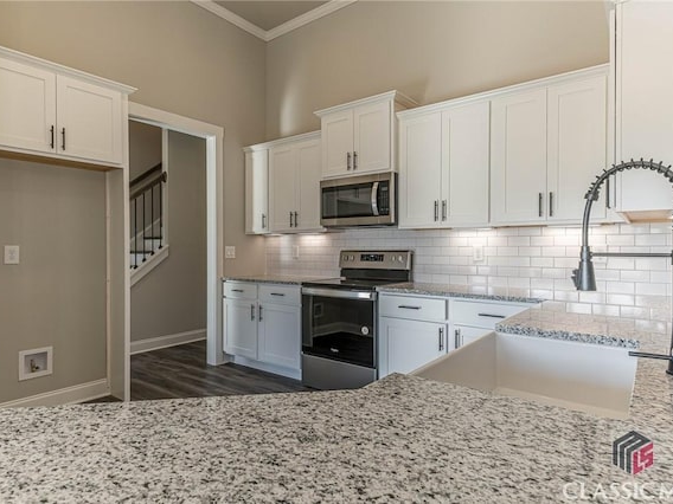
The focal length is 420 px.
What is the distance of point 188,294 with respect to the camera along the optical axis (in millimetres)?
5426

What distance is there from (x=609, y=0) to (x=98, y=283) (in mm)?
3733

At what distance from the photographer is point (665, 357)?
1.09m

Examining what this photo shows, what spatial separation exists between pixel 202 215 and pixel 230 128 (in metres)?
1.55

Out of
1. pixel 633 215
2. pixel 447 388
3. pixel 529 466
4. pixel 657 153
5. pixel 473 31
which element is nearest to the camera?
pixel 529 466

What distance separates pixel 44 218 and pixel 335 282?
2.30 meters

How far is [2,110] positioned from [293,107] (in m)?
2.77

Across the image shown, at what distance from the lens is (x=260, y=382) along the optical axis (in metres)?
3.82

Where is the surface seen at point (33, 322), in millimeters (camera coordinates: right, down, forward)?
(-2226, 518, 3066)

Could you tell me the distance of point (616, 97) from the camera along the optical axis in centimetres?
173

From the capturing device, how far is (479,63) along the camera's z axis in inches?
137

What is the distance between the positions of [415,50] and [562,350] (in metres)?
3.18

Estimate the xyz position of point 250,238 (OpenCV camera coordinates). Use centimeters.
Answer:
(-97, -15, 475)

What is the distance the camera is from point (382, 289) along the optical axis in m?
3.24

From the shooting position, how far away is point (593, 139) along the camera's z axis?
8.82ft

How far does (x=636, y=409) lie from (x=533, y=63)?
3161mm

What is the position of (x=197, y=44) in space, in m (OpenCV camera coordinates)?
(-1.41, -2.10, 4.23)

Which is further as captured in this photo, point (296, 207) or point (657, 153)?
point (296, 207)

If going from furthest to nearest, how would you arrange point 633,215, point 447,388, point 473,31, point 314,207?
point 314,207 → point 473,31 → point 633,215 → point 447,388

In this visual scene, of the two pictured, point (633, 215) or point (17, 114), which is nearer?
point (633, 215)

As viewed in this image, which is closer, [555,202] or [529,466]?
[529,466]

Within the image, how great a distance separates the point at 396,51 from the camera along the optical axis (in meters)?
3.97

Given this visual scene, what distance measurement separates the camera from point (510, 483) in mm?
515
